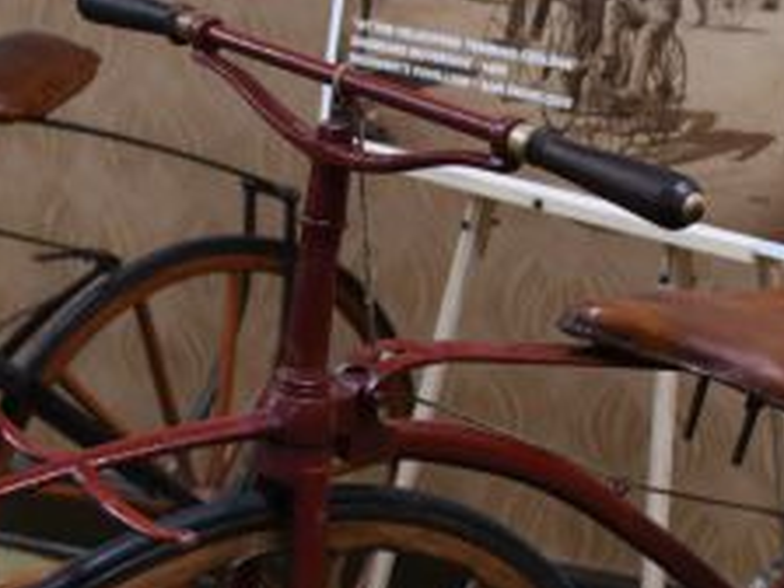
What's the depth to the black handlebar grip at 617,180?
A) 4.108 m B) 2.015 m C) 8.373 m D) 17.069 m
B)
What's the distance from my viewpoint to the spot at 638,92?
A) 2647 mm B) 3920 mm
A)
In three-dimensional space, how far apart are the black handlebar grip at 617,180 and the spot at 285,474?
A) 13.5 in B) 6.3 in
A)
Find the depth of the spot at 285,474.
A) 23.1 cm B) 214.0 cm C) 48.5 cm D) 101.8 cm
B)
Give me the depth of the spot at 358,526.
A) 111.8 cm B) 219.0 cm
B)
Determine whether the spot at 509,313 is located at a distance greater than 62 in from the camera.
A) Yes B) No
A)
